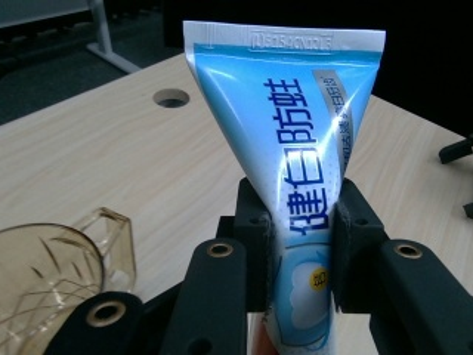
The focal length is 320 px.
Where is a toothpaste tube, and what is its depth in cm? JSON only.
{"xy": [284, 77], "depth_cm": 9.2}
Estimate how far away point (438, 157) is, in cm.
45.7
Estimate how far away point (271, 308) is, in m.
0.09
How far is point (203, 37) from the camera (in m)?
0.09
